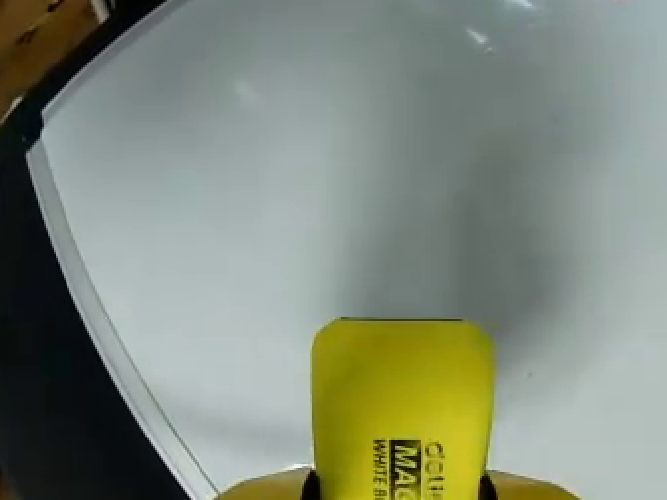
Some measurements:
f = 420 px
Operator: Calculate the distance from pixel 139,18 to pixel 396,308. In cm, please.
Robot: ~25.5 cm.
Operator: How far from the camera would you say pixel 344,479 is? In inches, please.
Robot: ~3.9 in.
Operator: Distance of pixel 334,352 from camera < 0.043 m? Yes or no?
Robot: No.
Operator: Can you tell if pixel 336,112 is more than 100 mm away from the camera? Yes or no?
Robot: Yes.
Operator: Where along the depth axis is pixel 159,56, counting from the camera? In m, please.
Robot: ~0.225 m.
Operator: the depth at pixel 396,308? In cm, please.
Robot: ~18.2 cm.
